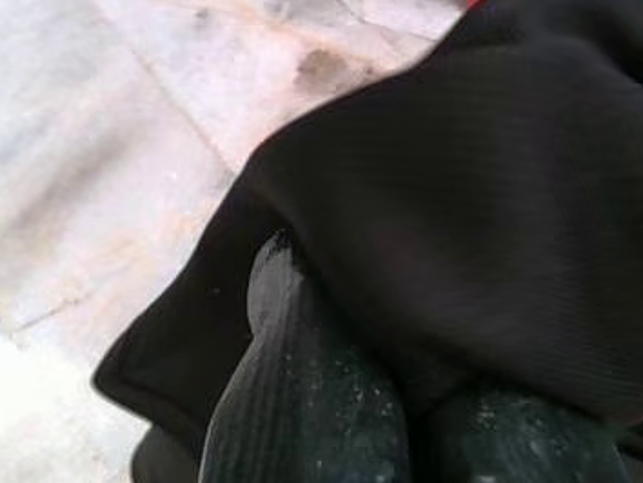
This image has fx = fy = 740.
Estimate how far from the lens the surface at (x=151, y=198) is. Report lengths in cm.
86.9 centimetres

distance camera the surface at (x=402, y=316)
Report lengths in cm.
6.4 centimetres

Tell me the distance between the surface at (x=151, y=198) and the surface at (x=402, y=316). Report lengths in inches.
32.8 inches

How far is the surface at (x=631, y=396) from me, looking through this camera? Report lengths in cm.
6.6 centimetres

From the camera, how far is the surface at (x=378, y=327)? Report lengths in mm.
65 millimetres

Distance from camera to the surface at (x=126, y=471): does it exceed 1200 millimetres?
No

